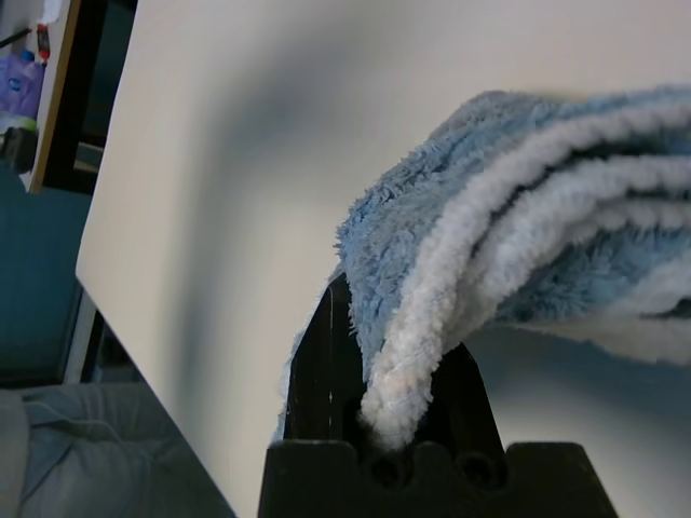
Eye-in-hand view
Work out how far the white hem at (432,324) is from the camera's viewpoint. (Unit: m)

0.075 m

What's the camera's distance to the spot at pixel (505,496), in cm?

5.8 cm

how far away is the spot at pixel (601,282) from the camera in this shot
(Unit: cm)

9.5 cm

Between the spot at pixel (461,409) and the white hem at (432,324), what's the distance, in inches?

0.7 in

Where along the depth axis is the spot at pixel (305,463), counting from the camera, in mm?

62 mm

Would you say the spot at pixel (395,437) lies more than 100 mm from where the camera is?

No

